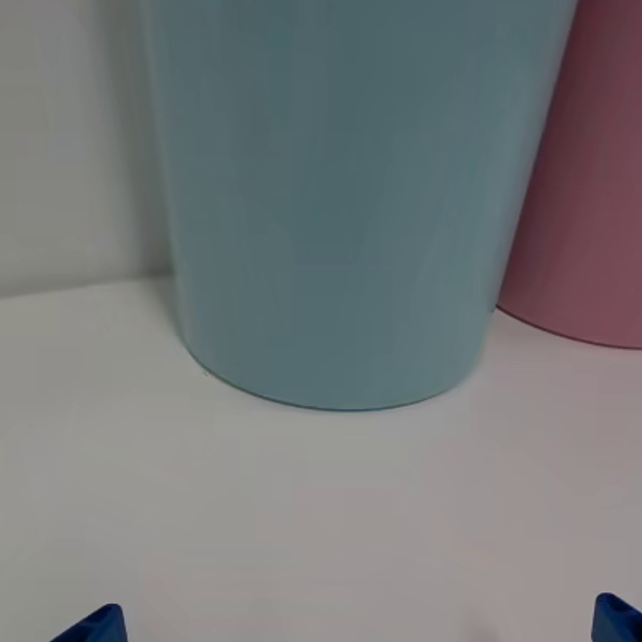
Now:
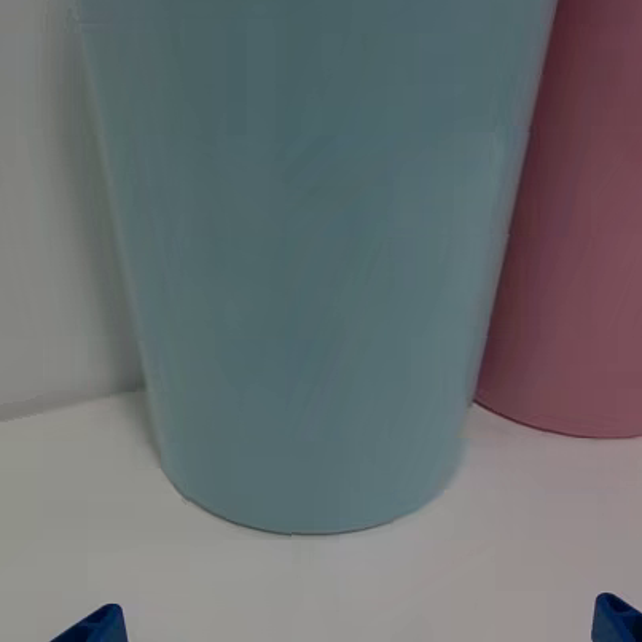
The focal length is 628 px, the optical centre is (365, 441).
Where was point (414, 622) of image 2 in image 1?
[429, 487]
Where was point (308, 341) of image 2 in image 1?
[342, 192]
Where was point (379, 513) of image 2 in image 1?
[399, 392]
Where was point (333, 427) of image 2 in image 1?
[360, 291]
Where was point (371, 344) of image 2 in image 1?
[404, 202]
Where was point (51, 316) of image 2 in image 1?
[83, 188]
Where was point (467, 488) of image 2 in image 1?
[486, 380]
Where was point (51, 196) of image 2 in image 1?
[88, 57]
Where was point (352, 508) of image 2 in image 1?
[373, 383]
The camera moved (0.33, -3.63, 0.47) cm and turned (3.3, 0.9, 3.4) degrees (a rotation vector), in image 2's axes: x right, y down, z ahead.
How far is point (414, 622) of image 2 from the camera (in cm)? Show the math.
Match in image 1: (429, 487)
Lens distortion: small
Without the rotation = (429, 487) rotated by (-3.3, -0.9, -3.4) degrees = (423, 520)
Parallax in y = 520 - 622 = -102 px
Pixels from centre = 520 - 441 = 79 px
Depth = (focal length * move down - pixels from centre * move ahead) / parallax = (628 * (-3.63) - 79 * 0.47) / (-102) = (-2279.64 - 37.13) / (-102) = -2316.77 / (-102) = 22.7 cm
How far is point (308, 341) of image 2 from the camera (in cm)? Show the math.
Match in image 1: (342, 192)
Lens distortion: small
Without the rotation = (342, 192) rotated by (-3.3, -0.9, -3.4) degrees = (319, 235)
Parallax in y = 235 - 341 = -106 px
Pixels from centre = 235 - 441 = -206 px
Depth = (focal length * move down - pixels from centre * move ahead) / parallax = (628 * (-3.63) - (-206) * 0.47) / (-106) = (-2279.64 - (-96.82)) / (-106) = -2182.82 / (-106) = 20.6 cm
